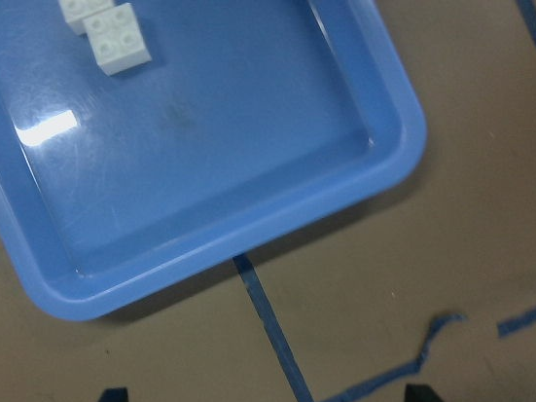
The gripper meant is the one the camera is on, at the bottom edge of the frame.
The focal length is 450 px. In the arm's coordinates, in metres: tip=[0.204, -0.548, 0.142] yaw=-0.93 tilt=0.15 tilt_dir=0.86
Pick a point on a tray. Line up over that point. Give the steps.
Tray: at (272, 114)
Where the gripper would land: (257, 332)
Offset right in the image ≈ 0.013 m
Offset up in the image ≈ 0.146 m
Image right, in the arm's axes = (cos(yaw), sin(yaw)) = (cos(-0.93), sin(-0.93)) = (0.598, -0.802)
Image up, in the arm's axes = (-sin(yaw), cos(yaw)) = (0.802, 0.598)
Move = offset right × image right + offset up × image up = 0.013 × (0.598, -0.802) + 0.146 × (0.802, 0.598) = (0.125, 0.077) m
Goal = tip + move = (0.204, -0.548) + (0.125, 0.077) = (0.329, -0.471) m
Length of the move = √(0.125² + 0.077²) = 0.147 m
Lined up before the move (within 0.02 m)? 0.147 ≥ 0.02, so no
